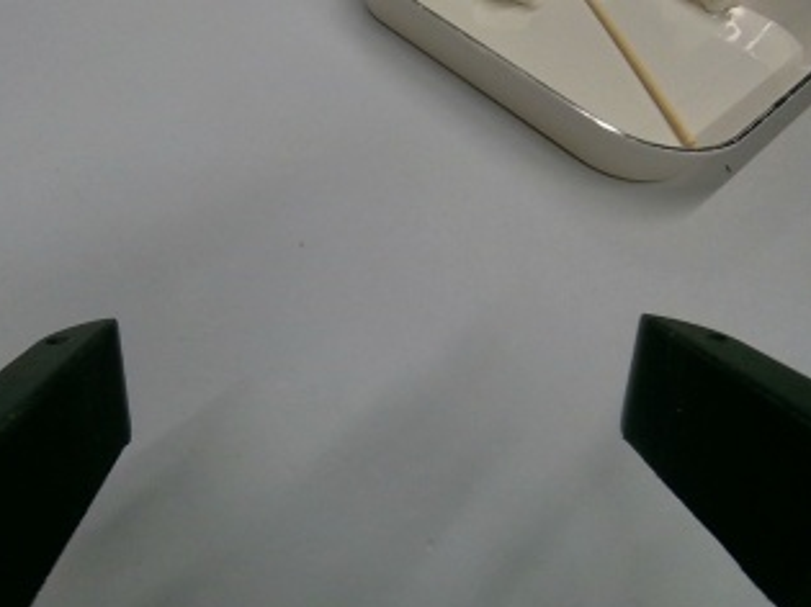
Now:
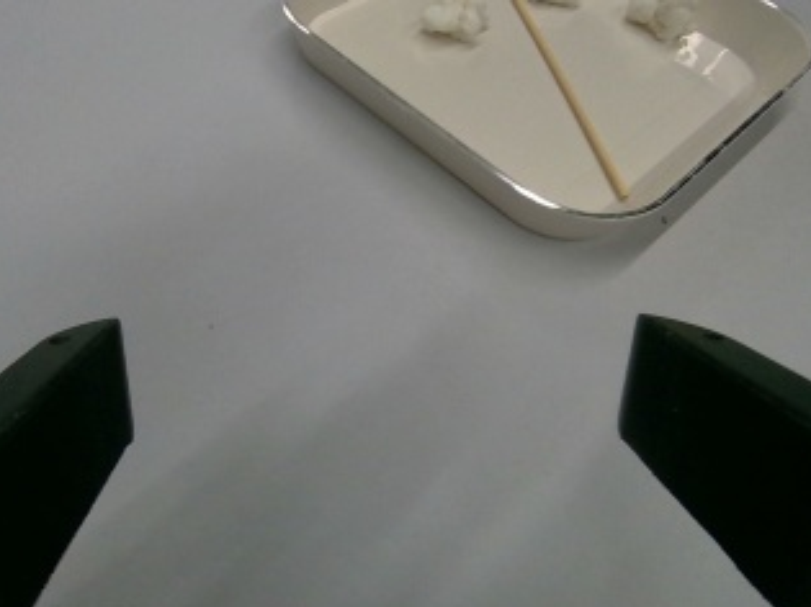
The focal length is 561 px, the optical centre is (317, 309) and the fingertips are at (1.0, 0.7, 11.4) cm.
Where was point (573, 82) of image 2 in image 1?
[629, 45]
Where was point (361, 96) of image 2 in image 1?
[433, 44]
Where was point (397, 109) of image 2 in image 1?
[475, 51]
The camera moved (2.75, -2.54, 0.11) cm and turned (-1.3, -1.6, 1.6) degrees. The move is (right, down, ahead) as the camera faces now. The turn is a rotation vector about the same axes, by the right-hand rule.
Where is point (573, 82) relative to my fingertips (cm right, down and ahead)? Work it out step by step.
In image 1: (629, 45)
Lens distortion: small
With the camera's turn undone = (629, 45) rotated by (1.3, 1.6, -1.6) degrees = (646, 16)
Parallax in x = 646 - 573 = 73 px
Pixels from centre = 646 - 317 = 329 px
Depth = (focal length · move right - pixels from centre · move ahead) / parallax = (561 · 2.75 - 329 · 0.11) / 73 = (1542.75 - 36.19) / 73 = 1506.56 / 73 = 20.6 cm
Right of the camera = (x - centre x) · depth / focal length = (573 - 317) · 20.6 / 561 = 9.4 cm
Down from the camera = (y - centre y) · depth / focal length = (82 - 309) · 20.6 / 561 = -8.3 cm
From the fingertips = (right, down, depth) - fingertips = (9.4, -8.3, 20.6) - (1.0, 0.7, 11.4) = (8.4, -9.0, 9.2) cm
Between the fingers? no
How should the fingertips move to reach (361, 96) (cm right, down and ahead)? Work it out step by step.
In image 1: (433, 44)
Lens distortion: small
With the camera's turn undone = (433, 44) rotated by (1.3, 1.6, -1.6) degrees = (443, 23)
Parallax in x = 443 - 361 = 82 px
Pixels from centre = 443 - 317 = 126 px
Depth = (focal length · move right - pixels from centre · move ahead) / parallax = (561 · 2.75 - 126 · 0.11) / 82 = (1542.75 - 13.86) / 82 = 1528.89 / 82 = 18.6 cm
Right of the camera = (x - centre x) · depth / focal length = (361 - 317) · 18.6 / 561 = 1.5 cm
Down from the camera = (y - centre y) · depth / focal length = (96 - 309) · 18.6 / 561 = -7.1 cm
From the fingertips = (right, down, depth) - fingertips = (1.5, -7.1, 18.6) - (1.0, 0.7, 11.4) = (0.5, -7.8, 7.2) cm
Between the fingers? no
